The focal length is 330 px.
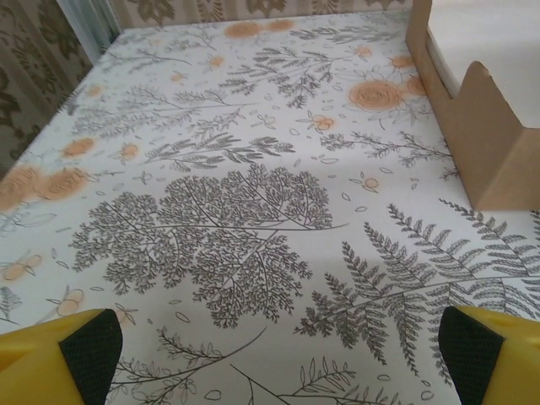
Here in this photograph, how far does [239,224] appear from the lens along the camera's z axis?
19.3cm

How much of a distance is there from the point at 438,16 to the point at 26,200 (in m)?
0.332

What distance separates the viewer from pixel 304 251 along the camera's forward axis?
177 millimetres

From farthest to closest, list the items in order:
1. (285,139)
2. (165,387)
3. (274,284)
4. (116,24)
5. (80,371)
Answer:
(116,24)
(285,139)
(274,284)
(165,387)
(80,371)

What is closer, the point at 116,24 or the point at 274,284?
the point at 274,284

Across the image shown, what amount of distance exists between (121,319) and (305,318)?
9.2 cm

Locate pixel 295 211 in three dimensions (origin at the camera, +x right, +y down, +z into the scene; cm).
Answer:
(1.3, 0.5, 19.5)

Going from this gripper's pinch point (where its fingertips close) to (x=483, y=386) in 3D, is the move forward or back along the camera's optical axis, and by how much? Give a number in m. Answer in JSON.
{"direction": "back", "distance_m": 0.018}

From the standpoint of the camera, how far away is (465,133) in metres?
0.187

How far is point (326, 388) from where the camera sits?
0.446ft

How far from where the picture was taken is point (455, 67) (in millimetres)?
207

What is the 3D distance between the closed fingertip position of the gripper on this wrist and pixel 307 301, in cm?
6.9

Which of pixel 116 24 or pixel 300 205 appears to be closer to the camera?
pixel 300 205

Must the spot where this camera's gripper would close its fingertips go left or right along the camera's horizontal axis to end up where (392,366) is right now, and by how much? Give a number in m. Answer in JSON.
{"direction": "right", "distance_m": 0.049}

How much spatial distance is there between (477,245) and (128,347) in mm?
181

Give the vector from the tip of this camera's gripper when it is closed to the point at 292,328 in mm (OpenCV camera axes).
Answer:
(7, 24, 59)

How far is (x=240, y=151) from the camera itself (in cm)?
23.3

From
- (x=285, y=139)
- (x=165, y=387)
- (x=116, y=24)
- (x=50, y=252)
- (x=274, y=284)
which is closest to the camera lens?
(x=165, y=387)

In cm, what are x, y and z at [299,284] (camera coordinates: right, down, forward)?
(1.4, 4.1, 16.6)

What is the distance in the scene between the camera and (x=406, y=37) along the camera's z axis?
30.1 cm

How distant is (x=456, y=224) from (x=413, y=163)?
0.164 feet

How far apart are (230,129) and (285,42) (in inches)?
5.42

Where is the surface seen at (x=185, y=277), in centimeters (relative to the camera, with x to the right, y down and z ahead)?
(-4.7, 4.0, 17.5)

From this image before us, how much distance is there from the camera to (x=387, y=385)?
0.134m

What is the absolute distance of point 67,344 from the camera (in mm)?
73

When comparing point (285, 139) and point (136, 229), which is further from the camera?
point (285, 139)

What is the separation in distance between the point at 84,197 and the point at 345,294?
0.180 metres
